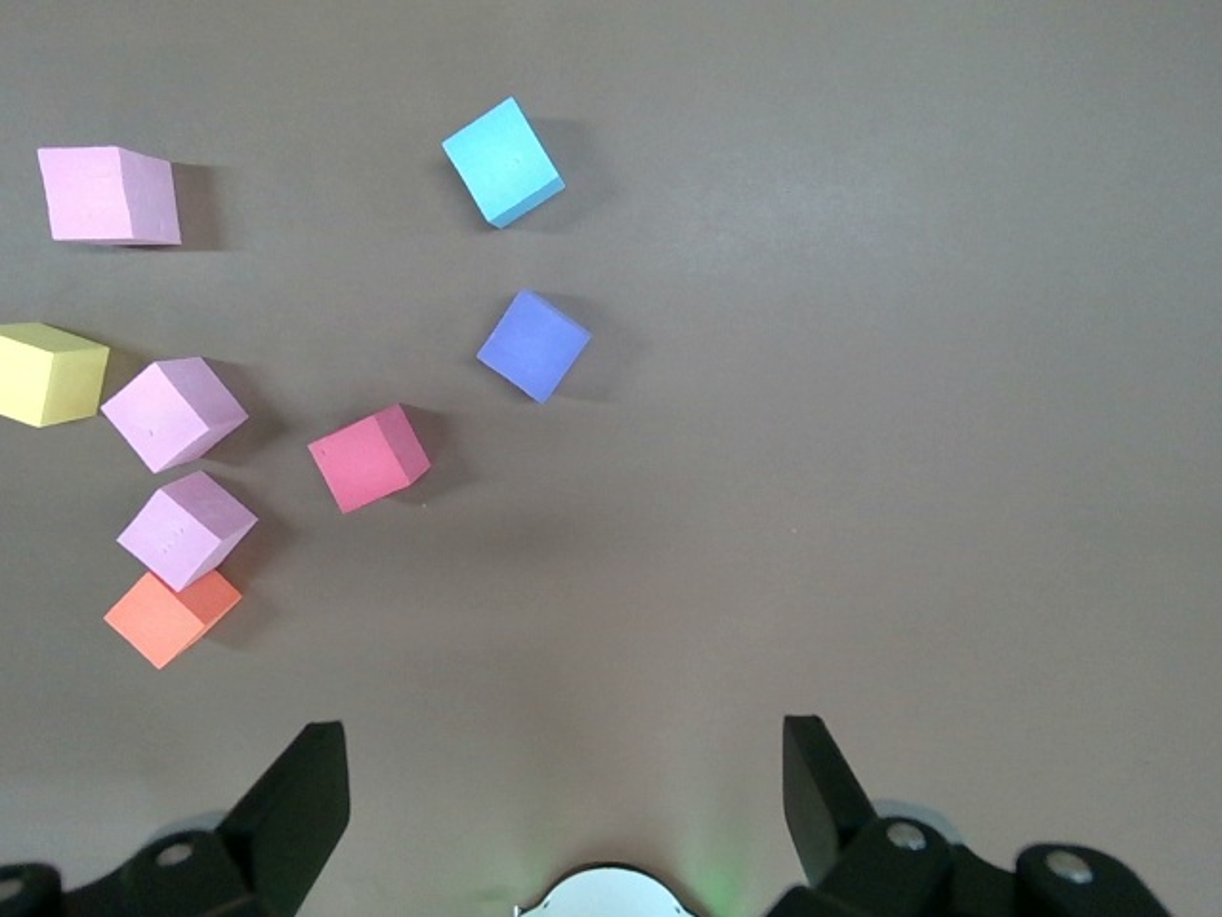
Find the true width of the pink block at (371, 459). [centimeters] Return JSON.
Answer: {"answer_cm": 7.7}
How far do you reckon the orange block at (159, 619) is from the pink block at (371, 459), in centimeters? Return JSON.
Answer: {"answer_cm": 22.7}
